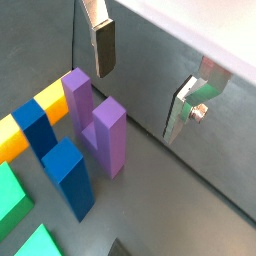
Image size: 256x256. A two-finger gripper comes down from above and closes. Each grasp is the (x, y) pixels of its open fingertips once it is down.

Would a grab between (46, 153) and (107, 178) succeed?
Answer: Yes

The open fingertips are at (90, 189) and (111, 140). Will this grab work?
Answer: No

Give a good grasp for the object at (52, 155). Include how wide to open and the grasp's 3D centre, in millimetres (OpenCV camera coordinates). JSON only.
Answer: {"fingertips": [[55, 206], [80, 151]], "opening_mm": 56, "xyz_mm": [-65, 42, 181]}

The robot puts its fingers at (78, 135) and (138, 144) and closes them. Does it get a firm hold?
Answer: Yes

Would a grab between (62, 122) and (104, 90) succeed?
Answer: Yes

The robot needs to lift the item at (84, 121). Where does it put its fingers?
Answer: [[64, 126], [107, 93]]

